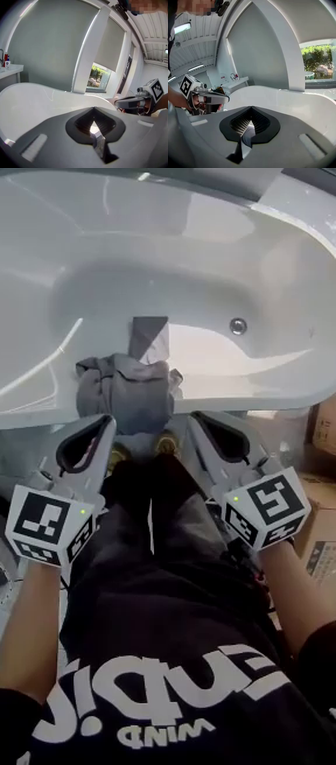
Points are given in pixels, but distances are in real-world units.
Query: What's the distance between pixel (102, 58) and pixel (88, 88)? Tell me briefly.
Result: The straight-line distance between pixel (102, 58) and pixel (88, 88) is 78.9 centimetres.
Query: What's the depth to pixel (56, 68)? Tell me briefly.
Result: Pixel (56, 68) has a depth from the camera of 73.0 centimetres.
Query: Need depth of pixel (87, 39) from the camera. Answer in a sentence.
Result: From the viewpoint of this photo, pixel (87, 39) is 57.8 centimetres away.
Query: Tell me: pixel (102, 58) or pixel (54, 68), which is nearer the camera? Answer in a sentence.
Result: Out of pixel (102, 58) and pixel (54, 68), closest to the camera is pixel (54, 68).
Query: If I drew a straight line from pixel (94, 66) to pixel (87, 39), how long would it be? Answer in a sentence.
Result: Pixel (87, 39) lies at a distance from pixel (94, 66) of about 61.3 centimetres.
Query: Quick one: depth of pixel (94, 66)? Tell me briefly.
Result: The picture puts pixel (94, 66) at a depth of 110.6 centimetres.
Query: How far is pixel (93, 90) located from pixel (56, 68)? Answer in a sentence.
Result: The vector from pixel (93, 90) to pixel (56, 68) has a length of 98.9 centimetres.
